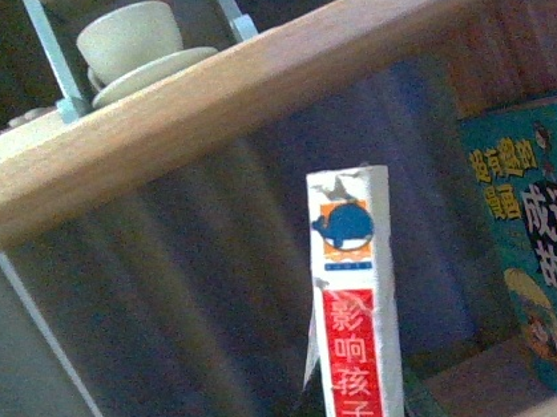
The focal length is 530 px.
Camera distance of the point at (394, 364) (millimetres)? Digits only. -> 62
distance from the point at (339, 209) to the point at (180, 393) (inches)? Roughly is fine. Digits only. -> 25
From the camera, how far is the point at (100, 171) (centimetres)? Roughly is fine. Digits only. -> 25
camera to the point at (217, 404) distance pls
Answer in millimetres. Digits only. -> 641
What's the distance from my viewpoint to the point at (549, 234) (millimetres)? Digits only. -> 334
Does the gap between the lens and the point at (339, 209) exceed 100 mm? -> No
